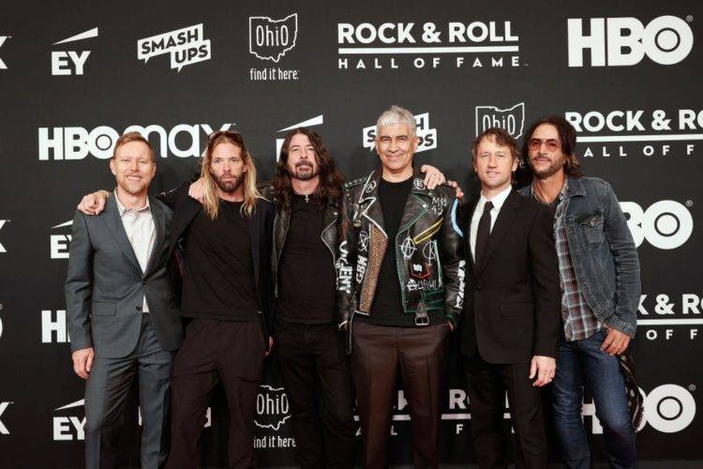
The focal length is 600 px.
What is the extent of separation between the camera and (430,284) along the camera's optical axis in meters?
2.64

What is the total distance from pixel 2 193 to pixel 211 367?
5.37 ft

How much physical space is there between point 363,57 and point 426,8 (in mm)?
437

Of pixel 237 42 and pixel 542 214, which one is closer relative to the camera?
pixel 542 214

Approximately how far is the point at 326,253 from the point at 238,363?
2.10 feet

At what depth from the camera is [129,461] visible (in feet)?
10.8

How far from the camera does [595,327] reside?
2.68 metres

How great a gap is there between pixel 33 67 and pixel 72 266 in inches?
51.8

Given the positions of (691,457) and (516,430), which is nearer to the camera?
(516,430)

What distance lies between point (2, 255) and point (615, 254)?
319cm

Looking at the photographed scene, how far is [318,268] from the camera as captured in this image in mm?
2801

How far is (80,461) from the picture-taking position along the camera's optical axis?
3.31 metres

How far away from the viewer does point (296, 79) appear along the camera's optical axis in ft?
10.8

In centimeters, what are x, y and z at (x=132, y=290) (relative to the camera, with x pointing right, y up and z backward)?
(-99, -25, -269)

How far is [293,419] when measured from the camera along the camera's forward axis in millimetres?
2959

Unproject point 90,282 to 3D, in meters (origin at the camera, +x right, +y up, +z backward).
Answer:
(-1.19, -0.22, -2.72)

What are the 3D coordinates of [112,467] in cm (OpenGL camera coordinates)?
(-110, -107, -274)

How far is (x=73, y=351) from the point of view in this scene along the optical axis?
8.87ft

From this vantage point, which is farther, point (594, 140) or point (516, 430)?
point (594, 140)

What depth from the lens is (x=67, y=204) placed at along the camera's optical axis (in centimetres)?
329

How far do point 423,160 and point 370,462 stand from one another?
5.23 feet
